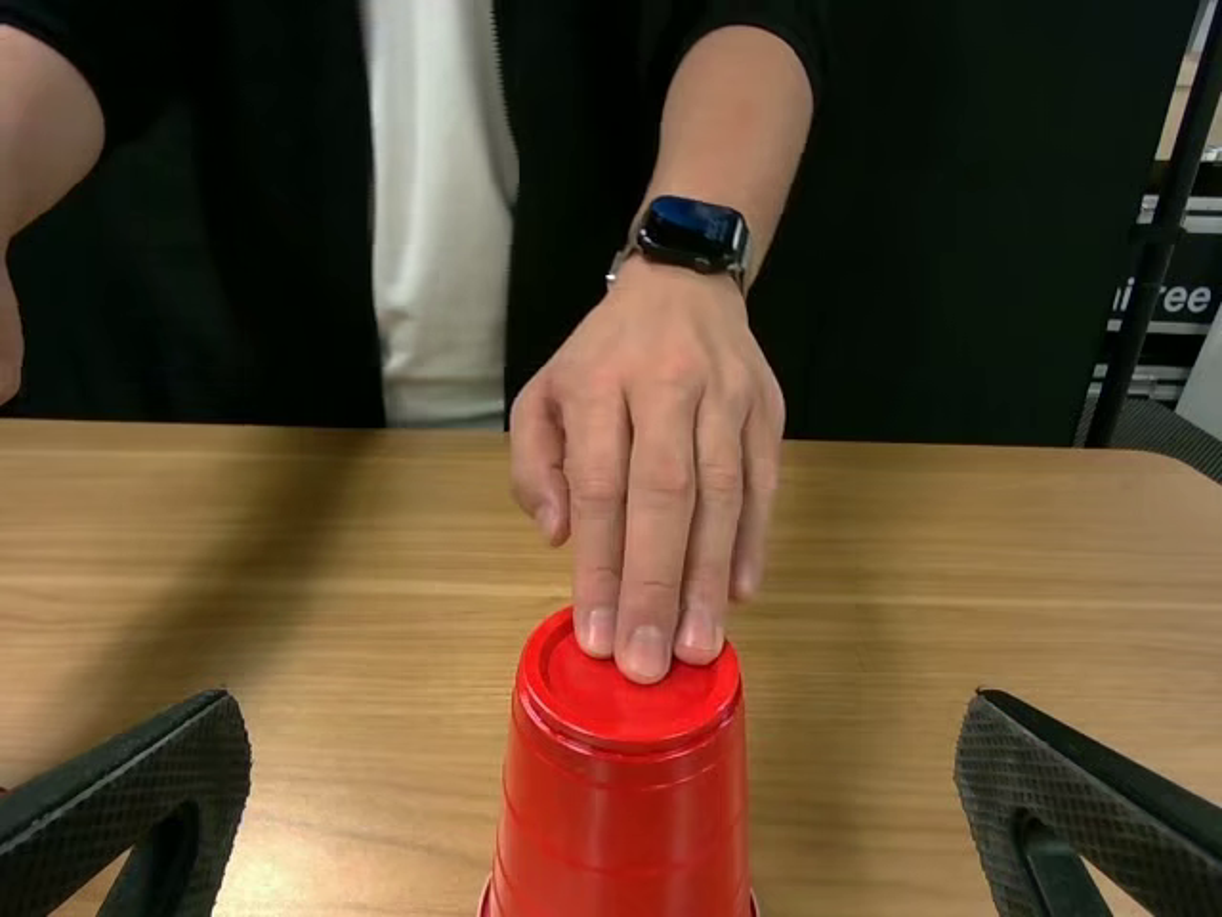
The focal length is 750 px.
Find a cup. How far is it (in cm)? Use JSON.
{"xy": [625, 774], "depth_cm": 18.2}
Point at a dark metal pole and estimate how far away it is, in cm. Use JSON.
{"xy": [1180, 167], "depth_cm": 78.0}
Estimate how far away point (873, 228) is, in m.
0.734
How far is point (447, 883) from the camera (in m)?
0.269
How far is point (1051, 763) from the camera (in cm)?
7.4
